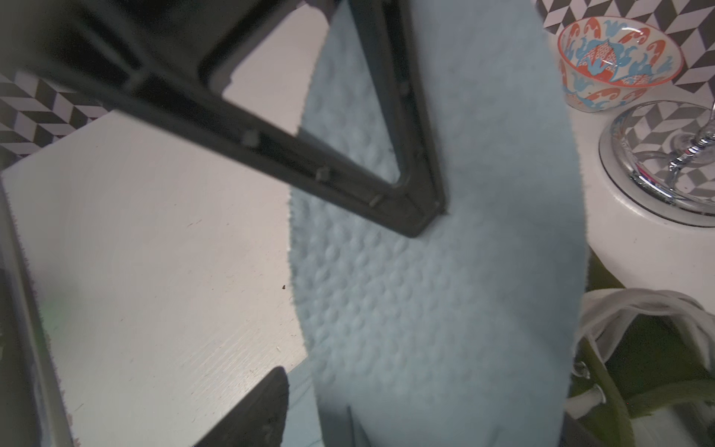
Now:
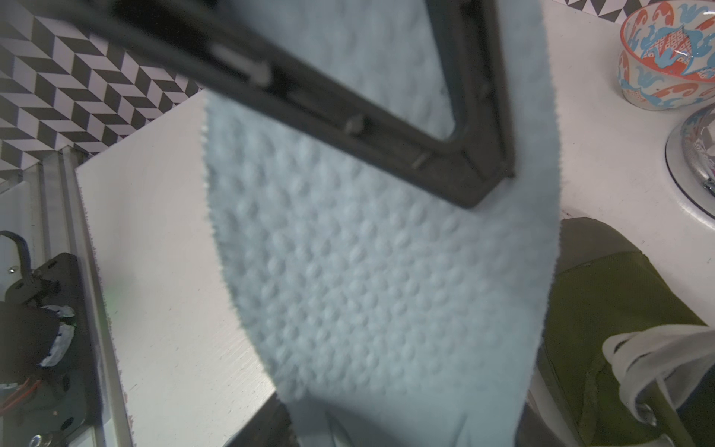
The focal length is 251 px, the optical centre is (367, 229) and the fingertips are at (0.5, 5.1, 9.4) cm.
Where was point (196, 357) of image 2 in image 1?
[153, 367]
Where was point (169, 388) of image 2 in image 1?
[122, 403]
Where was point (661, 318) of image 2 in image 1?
[594, 288]
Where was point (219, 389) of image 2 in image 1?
[180, 398]
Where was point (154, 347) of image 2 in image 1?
[103, 362]
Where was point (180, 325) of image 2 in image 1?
[133, 336]
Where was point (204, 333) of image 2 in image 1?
[163, 342]
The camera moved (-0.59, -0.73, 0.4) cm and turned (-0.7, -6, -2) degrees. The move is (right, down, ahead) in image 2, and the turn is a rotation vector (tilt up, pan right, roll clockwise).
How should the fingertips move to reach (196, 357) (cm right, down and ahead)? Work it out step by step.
In image 1: (153, 367)
Lens distortion: small, but non-square pixels can throw off triangulation
Depth ~ 22.8 cm
Right of the camera ~ -15.7 cm
Down from the camera ~ 10.8 cm
From the fingertips = (right, down, depth) - fingertips = (-15.7, 10.8, 22.8) - (0.5, 5.1, 9.4) = (-16.2, 5.7, 13.4) cm
Between the fingers? no
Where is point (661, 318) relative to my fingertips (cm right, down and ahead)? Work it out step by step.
In image 1: (594, 288)
Lens distortion: small, but non-square pixels can throw off triangulation
Depth ~ 13.8 cm
Right of the camera ~ 16.2 cm
Down from the camera ~ 4.5 cm
From the fingertips = (right, down, depth) - fingertips = (16.2, 4.5, 13.8) - (0.5, 5.1, 9.4) = (15.7, -0.6, 4.4) cm
Between the fingers? no
